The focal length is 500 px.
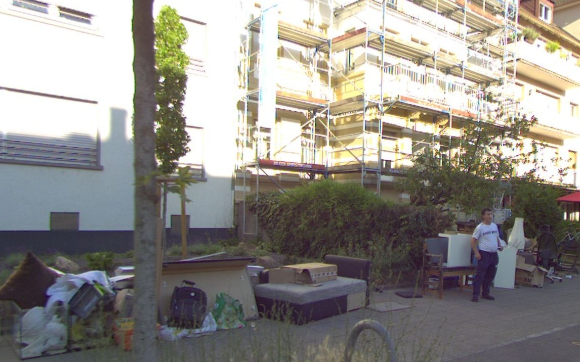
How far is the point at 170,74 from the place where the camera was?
2333 mm

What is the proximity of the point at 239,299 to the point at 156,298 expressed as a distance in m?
0.98

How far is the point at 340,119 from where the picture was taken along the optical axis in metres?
17.9

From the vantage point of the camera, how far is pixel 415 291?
849cm

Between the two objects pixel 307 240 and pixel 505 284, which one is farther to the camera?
pixel 307 240

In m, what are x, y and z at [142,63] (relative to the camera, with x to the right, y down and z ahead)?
(-0.62, -0.48, 2.29)

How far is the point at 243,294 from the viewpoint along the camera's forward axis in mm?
6552

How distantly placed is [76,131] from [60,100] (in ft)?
2.28

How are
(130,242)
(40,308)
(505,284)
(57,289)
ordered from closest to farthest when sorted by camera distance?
(40,308) < (57,289) < (505,284) < (130,242)

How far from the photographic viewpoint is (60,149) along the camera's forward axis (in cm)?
1167

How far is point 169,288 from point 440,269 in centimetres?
464

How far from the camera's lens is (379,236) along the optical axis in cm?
1024

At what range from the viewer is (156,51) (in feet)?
7.82

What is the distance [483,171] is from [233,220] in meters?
7.59

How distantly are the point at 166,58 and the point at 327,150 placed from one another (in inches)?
543

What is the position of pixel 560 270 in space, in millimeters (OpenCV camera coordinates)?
(6947, 2202, 12175)

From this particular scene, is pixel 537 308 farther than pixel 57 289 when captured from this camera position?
Yes

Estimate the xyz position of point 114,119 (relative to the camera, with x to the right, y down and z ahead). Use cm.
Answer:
(-402, -135, 1228)

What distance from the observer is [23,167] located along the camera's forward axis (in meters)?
11.2

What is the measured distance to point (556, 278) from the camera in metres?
10.7

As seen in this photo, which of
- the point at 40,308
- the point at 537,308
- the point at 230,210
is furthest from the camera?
the point at 230,210

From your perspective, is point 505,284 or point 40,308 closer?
point 40,308

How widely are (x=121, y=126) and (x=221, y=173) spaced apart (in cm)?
367
